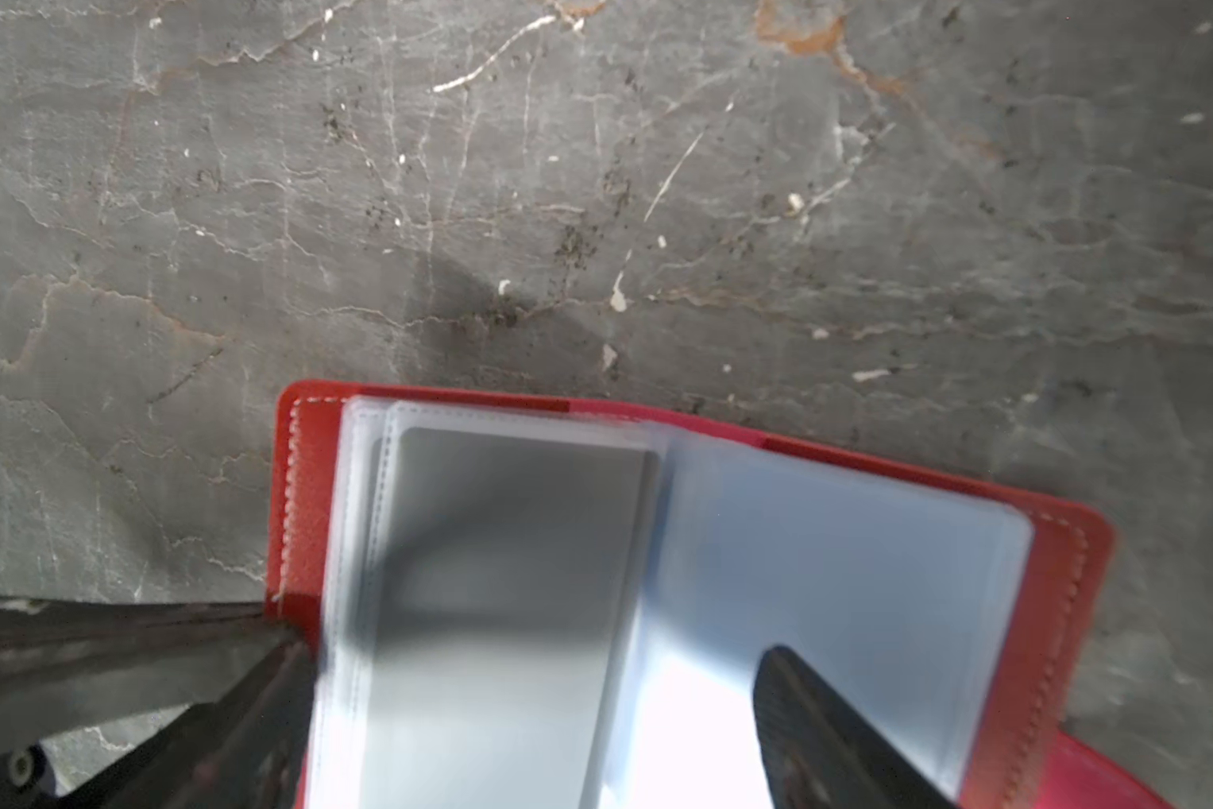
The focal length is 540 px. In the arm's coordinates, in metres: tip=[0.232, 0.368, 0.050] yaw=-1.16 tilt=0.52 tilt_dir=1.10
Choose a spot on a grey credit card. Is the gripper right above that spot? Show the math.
Grey credit card: at (507, 570)
Where the gripper would land: (558, 624)
Offset right in the image ≈ -0.009 m
Offset up in the image ≈ 0.012 m
Image right, in the arm's axes = (cos(yaw), sin(yaw)) = (cos(-1.16), sin(-1.16)) = (0.399, -0.917)
Image up, in the arm's axes = (-sin(yaw), cos(yaw)) = (0.917, 0.399)
Move = offset right · image right + offset up · image up = -0.009 · (0.399, -0.917) + 0.012 · (0.917, 0.399) = (0.007, 0.013) m
New position = tip + move = (0.232, 0.368) + (0.007, 0.013) = (0.239, 0.381) m
Distance to move = √(0.007² + 0.013²) = 0.015 m
Lined up (within 0.02 m)? 0.015 < 0.02, so yes
